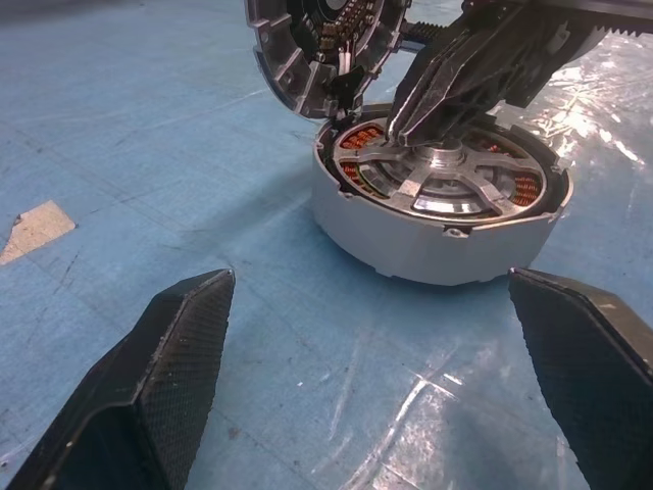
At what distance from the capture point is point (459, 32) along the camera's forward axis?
5.66 inches

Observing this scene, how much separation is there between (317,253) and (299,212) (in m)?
0.026

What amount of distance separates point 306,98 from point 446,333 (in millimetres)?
97

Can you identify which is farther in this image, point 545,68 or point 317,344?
point 545,68

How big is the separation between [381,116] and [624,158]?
155mm

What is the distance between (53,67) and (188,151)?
173 mm

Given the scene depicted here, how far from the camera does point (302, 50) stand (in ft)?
0.461

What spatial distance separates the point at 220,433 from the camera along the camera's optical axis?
0.105 m

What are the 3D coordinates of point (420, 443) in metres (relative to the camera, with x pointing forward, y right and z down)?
(0.106, 0.024, 0.052)

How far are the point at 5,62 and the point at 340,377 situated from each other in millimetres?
349

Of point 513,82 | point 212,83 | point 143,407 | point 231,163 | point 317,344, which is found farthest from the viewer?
point 212,83

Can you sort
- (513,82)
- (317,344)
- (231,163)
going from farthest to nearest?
(231,163)
(513,82)
(317,344)

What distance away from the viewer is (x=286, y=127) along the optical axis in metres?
0.235

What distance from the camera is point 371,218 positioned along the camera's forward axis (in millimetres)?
125

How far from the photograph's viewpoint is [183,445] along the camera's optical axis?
0.240 ft

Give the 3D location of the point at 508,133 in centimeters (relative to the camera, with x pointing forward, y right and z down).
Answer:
(16.5, 7.4, -4.7)

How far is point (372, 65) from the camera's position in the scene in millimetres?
158

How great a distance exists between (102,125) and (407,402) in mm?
218

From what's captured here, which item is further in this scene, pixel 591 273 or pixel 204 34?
pixel 204 34

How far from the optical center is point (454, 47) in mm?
139

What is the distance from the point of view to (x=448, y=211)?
13.0 centimetres

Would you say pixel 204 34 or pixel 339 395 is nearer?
pixel 339 395

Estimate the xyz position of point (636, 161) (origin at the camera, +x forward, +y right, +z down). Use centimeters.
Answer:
(22.6, 17.4, -4.8)
